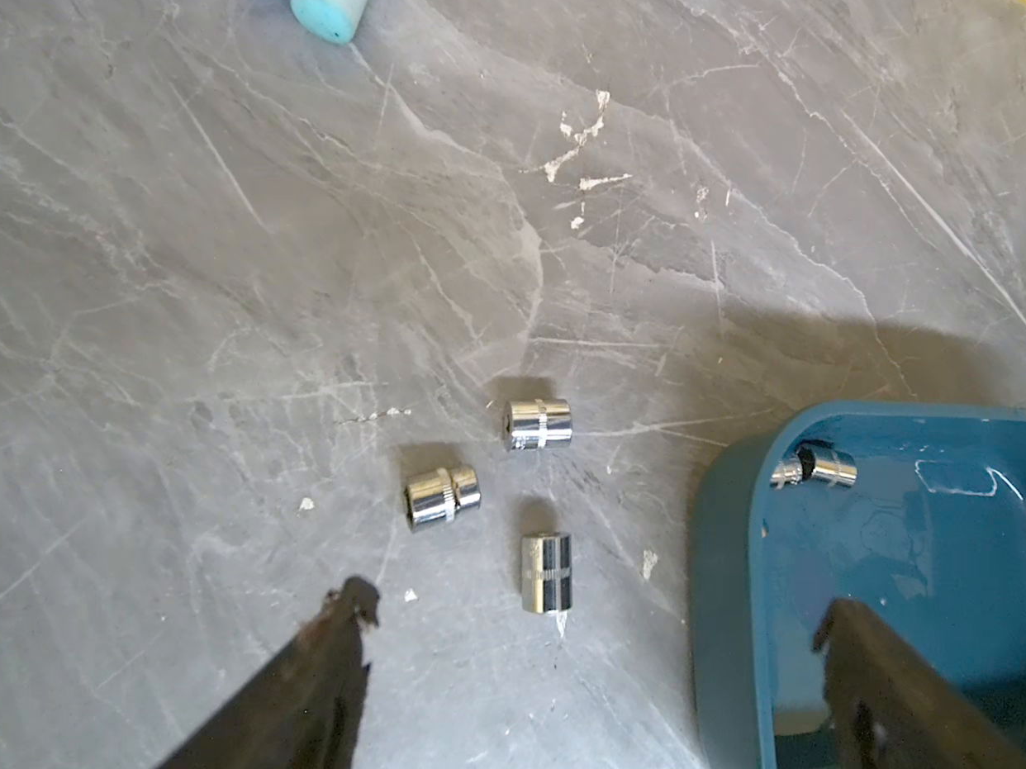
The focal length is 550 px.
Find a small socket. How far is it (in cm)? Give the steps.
Location: (444, 492)
Opposite edges: (406, 504), (478, 486)
Size in pixels = √((478 - 406)² + (504 - 486)²) = 74 px
Actual size ≈ 2.6 cm
Depth = focal length · actual size / size in pixels = 550 · 2.6 / 74 = 19.3 cm
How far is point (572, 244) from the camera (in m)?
0.261
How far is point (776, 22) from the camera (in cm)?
34.3
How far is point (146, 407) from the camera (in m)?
0.191
